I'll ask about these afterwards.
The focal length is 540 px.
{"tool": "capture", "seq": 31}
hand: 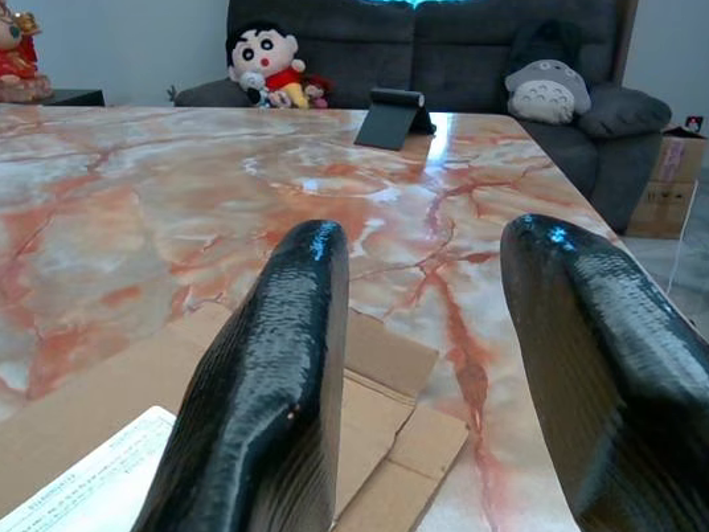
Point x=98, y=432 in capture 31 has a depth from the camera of 24.0 centimeters.
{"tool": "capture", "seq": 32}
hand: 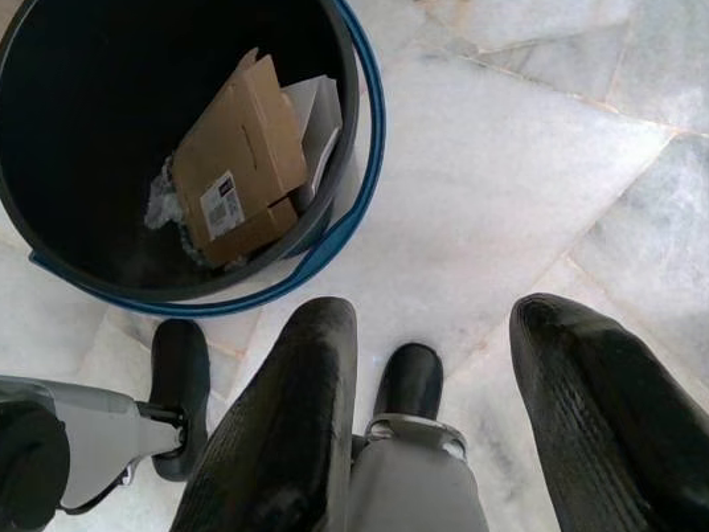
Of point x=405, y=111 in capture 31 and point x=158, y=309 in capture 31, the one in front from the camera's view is point x=158, y=309 in capture 31.
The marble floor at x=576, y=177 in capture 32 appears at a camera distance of 61.7 centimeters.
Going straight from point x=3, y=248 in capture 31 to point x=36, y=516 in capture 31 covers 27.8 centimeters.
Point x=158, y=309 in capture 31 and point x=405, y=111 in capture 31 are 45.7 centimeters apart.
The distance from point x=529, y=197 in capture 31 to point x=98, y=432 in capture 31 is 41.9 centimeters.
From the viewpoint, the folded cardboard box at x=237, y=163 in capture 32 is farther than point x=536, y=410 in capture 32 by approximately 38.1 centimeters.
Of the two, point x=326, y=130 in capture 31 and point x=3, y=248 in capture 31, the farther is point x=326, y=130 in capture 31.
